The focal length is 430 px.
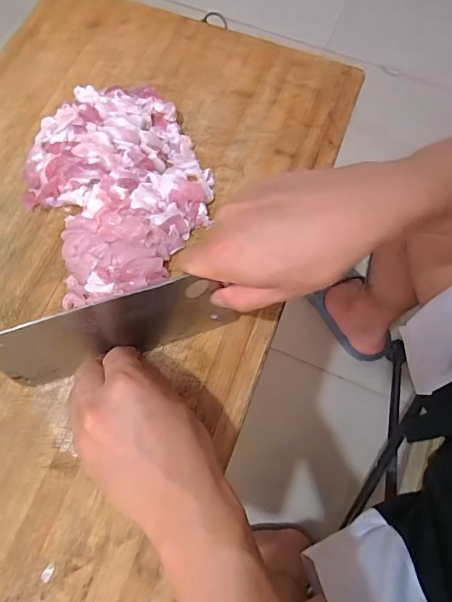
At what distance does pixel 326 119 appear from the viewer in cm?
45.1

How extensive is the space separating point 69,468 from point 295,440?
21.18 inches

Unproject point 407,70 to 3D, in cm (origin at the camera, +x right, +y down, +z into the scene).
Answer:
(45.4, -57.5, 106.1)

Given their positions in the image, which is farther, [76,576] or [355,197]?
[76,576]

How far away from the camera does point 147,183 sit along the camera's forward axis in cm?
40.5

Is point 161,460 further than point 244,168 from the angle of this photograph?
No

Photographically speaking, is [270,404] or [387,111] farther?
[387,111]

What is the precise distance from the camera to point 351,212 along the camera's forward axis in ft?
0.820

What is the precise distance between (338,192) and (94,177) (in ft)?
0.797

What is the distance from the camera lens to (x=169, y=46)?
488mm

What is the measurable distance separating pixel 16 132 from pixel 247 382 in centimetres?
35.0

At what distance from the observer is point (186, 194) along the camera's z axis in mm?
398

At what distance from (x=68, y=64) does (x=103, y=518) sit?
46.5 centimetres

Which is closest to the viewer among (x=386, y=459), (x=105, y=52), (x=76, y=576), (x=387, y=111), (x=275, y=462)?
(x=76, y=576)

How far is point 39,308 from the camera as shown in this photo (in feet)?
1.235

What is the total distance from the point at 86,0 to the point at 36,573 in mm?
588

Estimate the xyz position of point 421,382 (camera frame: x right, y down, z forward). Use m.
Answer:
(0.245, 0.102, 0.534)

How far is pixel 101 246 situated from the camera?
0.381 m

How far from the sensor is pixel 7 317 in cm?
37.3

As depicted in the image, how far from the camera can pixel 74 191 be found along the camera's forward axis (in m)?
0.396

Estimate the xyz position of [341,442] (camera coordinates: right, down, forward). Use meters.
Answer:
(0.215, 0.264, 0.796)

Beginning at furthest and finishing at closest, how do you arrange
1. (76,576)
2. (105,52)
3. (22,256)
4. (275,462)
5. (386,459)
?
(275,462)
(386,459)
(105,52)
(22,256)
(76,576)

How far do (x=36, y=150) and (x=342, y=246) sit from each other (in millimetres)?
312
